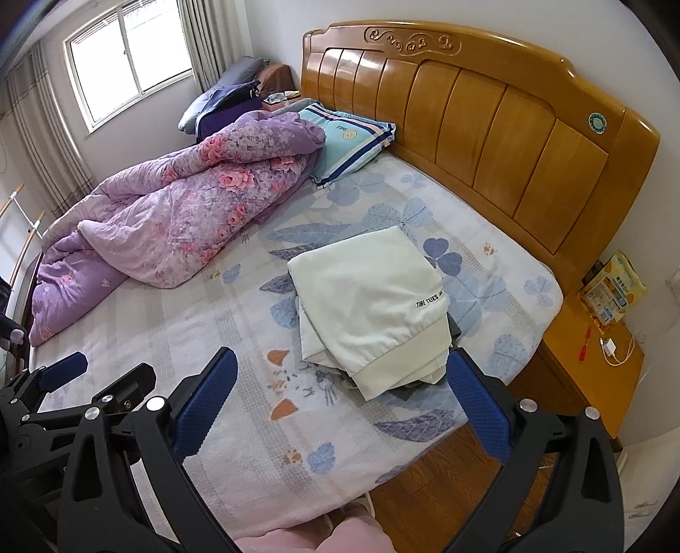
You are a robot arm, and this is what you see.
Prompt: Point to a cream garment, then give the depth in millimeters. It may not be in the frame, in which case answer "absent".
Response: <365, 302>, 527 millimeters

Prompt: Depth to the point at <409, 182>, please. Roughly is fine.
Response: Approx. 925 millimeters

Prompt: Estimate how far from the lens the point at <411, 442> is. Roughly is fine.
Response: Approx. 473 millimeters

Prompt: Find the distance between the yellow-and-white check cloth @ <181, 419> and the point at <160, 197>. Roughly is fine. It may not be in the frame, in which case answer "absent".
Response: absent

